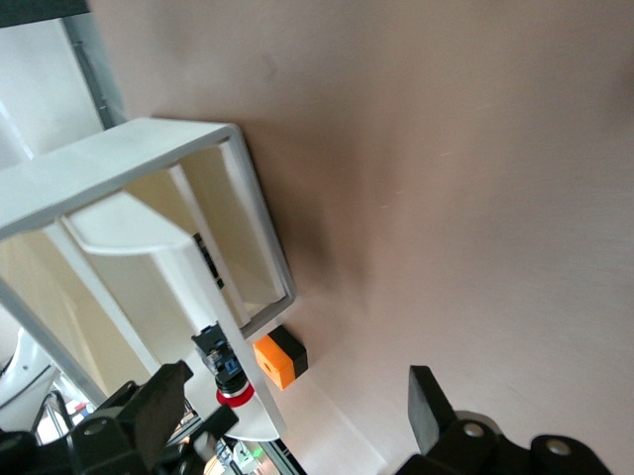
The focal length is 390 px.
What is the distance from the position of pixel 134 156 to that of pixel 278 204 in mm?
174

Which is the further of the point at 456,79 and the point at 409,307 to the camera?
the point at 409,307

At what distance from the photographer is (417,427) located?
0.135 meters

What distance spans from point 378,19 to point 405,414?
0.464 meters

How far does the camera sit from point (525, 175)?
22.7 centimetres

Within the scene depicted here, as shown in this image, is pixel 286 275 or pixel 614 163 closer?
pixel 614 163

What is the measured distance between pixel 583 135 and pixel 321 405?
0.721 meters

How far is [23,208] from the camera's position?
36.9 cm

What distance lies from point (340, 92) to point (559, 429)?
326mm

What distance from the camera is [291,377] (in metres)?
0.719

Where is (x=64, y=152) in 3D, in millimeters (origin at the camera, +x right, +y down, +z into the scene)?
(-363, -126, 540)

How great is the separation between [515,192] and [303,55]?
200 millimetres

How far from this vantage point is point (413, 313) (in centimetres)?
38.2

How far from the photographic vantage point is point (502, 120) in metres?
0.221

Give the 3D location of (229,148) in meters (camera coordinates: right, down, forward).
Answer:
(-0.109, -0.112, 0.461)

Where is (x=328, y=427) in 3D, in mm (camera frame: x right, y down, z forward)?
(18, 402, 829)

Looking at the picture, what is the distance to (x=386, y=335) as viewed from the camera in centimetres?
44.5

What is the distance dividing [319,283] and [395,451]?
31.7cm

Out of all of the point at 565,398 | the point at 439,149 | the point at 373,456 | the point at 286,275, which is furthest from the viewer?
the point at 373,456

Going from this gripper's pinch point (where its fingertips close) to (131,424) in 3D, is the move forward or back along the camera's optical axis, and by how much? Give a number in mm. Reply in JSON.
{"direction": "back", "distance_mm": 50}

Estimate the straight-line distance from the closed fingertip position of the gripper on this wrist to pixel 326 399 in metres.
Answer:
0.627

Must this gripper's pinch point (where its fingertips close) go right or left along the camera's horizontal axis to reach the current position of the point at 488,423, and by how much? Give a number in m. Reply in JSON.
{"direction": "right", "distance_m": 0.058}

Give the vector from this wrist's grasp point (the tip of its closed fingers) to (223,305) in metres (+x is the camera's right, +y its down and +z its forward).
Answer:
(-0.070, -0.009, 0.155)

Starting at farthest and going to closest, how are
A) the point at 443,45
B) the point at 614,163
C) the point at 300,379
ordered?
the point at 300,379 > the point at 443,45 > the point at 614,163

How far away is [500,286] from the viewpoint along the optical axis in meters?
0.282

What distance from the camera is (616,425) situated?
0.266 m

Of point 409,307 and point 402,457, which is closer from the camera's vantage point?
point 409,307
